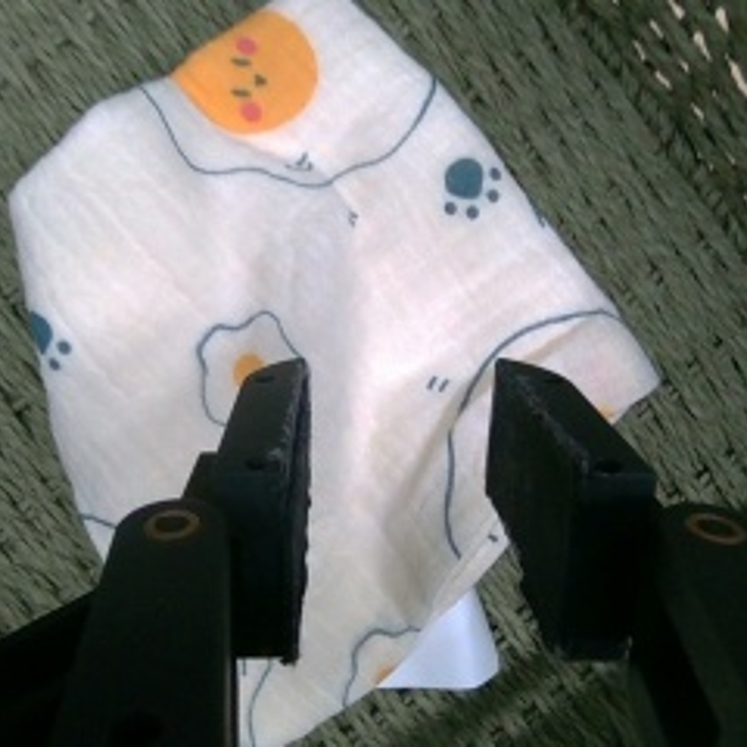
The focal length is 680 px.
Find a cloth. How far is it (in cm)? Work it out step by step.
Location: (275, 213)
Opposite edges: (109, 100), (472, 582)
Apparent size = √((472 - 109)² + (582 - 100)²) = 603 px
Physical size ≈ 14.4 cm
Distance = focal length × physical size / apparent size = 680 × 14.4 / 603 = 16.2 cm
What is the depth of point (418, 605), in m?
0.170
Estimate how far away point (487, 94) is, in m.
0.186
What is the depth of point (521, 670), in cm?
19.4
